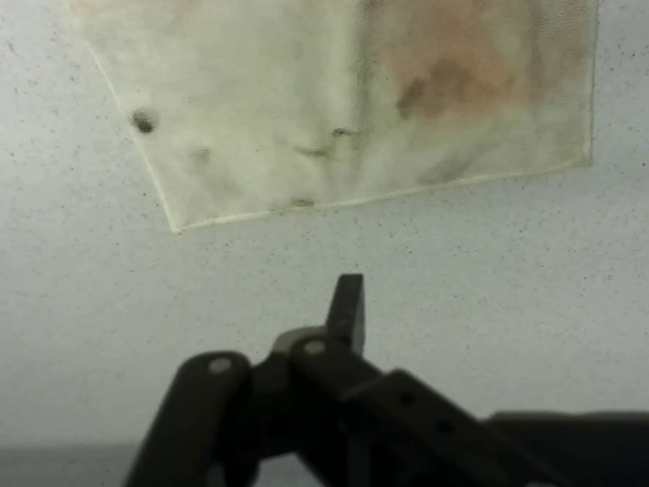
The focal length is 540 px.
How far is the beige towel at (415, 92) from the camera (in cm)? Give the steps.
Physical size ≈ 29.3 cm
Endpoints: (114, 92), (591, 92)
Size in pixels = 591 − 114 = 477 px
Distance from the camera = focal length × physical size / size in pixels = 540 × 29.3 / 477 = 33.2 cm
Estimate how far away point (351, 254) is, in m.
0.412
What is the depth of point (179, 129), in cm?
34.7
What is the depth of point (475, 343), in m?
0.473
